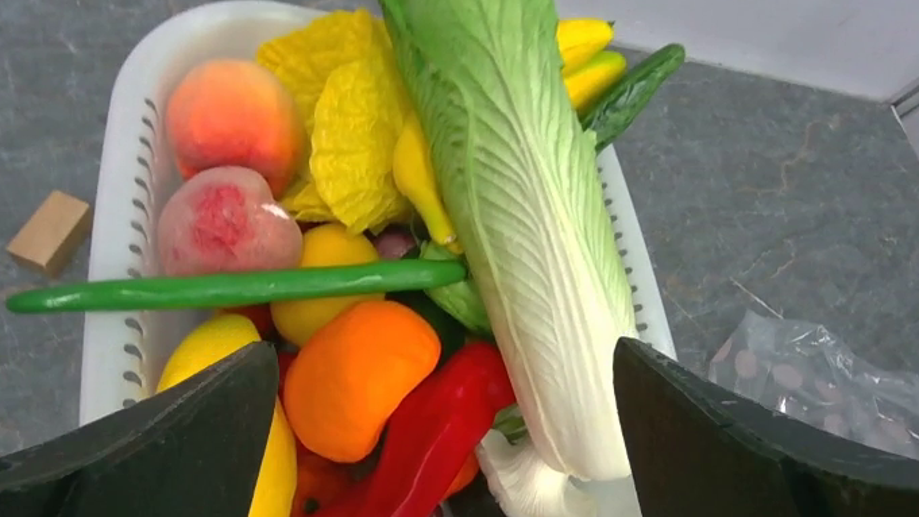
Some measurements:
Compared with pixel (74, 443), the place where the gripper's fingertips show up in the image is higher.
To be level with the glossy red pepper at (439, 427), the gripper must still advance 52 mm.
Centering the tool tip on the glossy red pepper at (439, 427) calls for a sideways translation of 3 mm left.
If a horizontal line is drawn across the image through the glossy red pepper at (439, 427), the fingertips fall above it.
